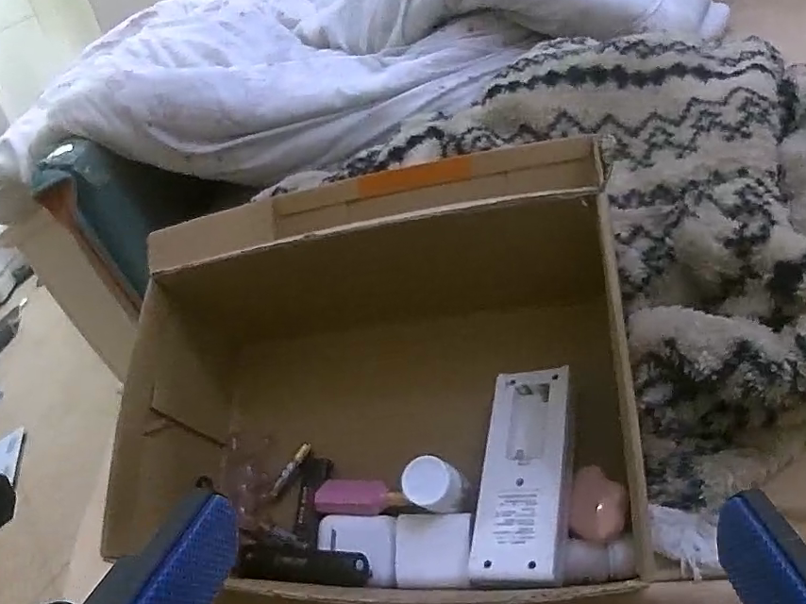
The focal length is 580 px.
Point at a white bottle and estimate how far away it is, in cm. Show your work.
Position in the image: (434, 481)
Opposite edges: (402, 472), (464, 496)
Apparent size = √((464 - 402)² + (496 - 472)²) = 66 px
True size ≈ 3.5 cm
Distance from the camera = focal length · true size / apparent size = 580 · 3.5 / 66 = 30.8 cm
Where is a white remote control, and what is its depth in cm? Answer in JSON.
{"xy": [522, 478], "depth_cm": 29.0}
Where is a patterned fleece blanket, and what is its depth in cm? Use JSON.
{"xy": [721, 165], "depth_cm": 39.2}
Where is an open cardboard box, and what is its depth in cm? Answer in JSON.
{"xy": [382, 279], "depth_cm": 34.6}
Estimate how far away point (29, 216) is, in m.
0.740
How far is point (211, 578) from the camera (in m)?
0.094
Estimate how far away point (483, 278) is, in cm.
34.7
